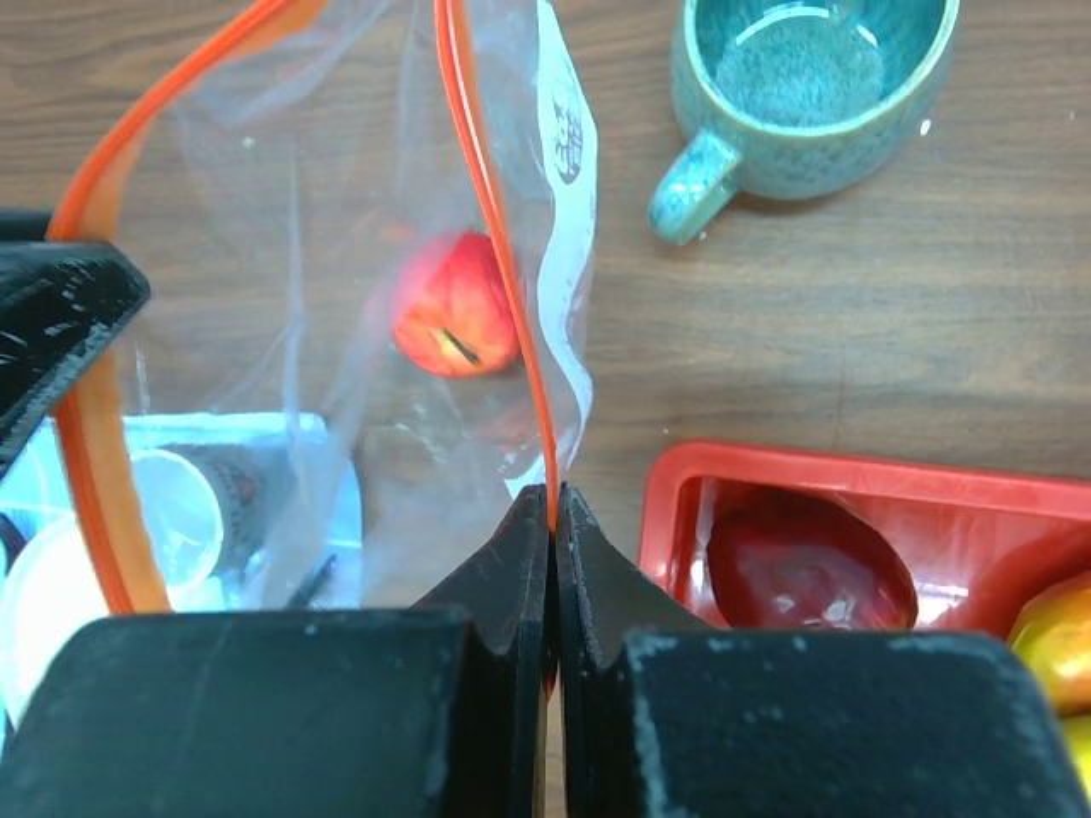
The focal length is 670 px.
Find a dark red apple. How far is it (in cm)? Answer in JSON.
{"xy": [793, 561], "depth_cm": 26.3}
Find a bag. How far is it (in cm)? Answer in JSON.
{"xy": [346, 196], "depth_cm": 37.3}
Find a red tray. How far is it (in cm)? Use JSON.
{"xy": [982, 541], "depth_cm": 30.6}
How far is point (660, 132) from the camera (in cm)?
33.0
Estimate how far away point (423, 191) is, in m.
0.36
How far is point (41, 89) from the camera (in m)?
0.42
